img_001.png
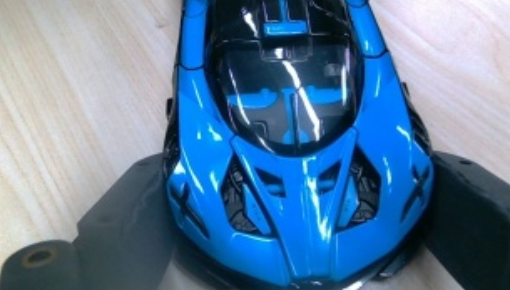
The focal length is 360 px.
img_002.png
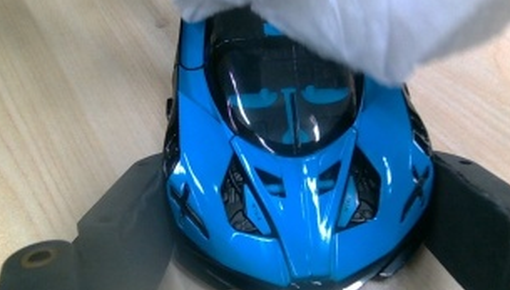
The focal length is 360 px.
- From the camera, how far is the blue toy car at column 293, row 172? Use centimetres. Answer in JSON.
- {"estimate_cm": 7.6}
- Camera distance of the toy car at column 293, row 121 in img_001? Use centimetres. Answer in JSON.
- {"estimate_cm": 9.3}
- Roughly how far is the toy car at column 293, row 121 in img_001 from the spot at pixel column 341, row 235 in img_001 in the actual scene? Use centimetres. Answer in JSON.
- {"estimate_cm": 3.1}
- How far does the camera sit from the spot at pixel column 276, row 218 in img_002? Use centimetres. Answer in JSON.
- {"estimate_cm": 8.3}
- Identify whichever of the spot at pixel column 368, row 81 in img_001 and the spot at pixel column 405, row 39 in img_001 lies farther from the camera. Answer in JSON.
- {"estimate": "spot at pixel column 405, row 39 in img_001"}
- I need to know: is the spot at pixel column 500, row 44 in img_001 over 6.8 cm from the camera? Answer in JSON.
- {"estimate": true}
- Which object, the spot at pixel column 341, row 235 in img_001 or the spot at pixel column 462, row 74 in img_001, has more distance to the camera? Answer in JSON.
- {"estimate": "spot at pixel column 462, row 74 in img_001"}
